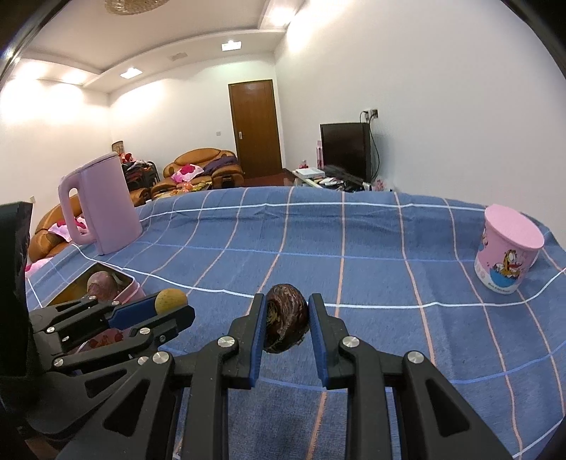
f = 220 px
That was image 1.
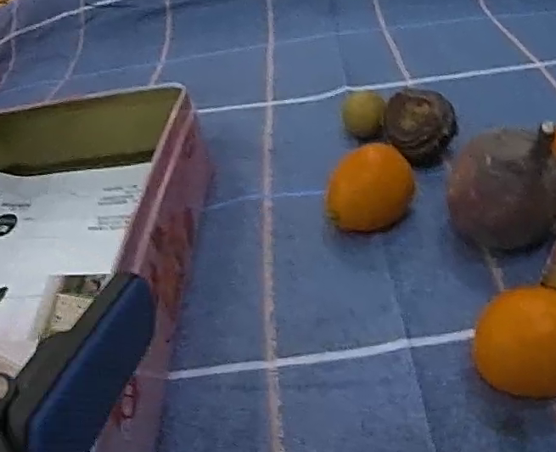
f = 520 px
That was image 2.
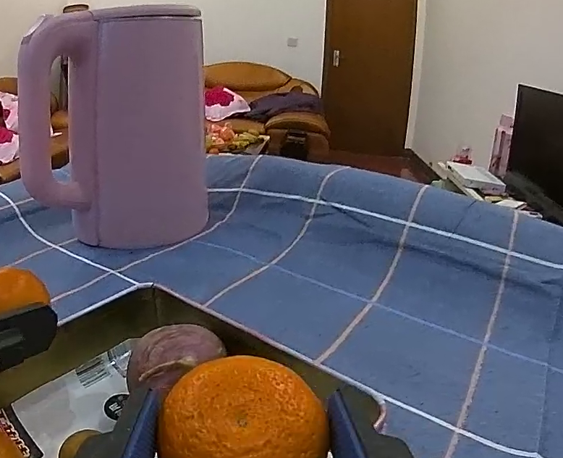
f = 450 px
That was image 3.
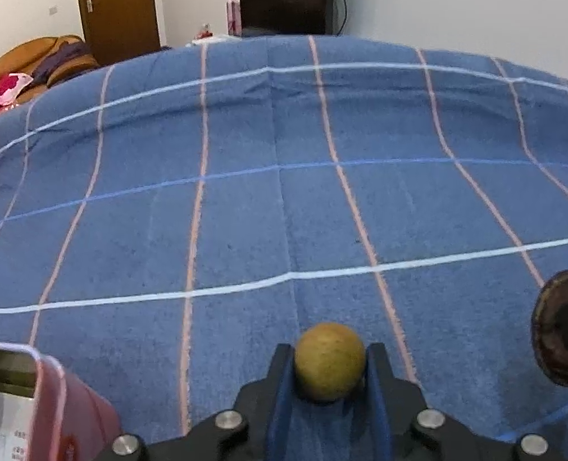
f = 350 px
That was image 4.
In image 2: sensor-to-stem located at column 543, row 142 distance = 6 in
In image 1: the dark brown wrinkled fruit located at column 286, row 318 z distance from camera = 4 in
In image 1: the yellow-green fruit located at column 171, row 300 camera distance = 5 in
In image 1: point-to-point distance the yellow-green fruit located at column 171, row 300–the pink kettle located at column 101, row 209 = 15 in
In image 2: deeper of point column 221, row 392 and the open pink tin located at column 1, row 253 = the open pink tin located at column 1, row 253
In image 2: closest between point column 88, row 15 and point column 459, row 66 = point column 459, row 66
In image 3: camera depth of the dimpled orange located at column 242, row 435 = 4 in
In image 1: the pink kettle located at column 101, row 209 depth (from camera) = 13 in
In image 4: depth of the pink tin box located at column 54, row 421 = 3 in
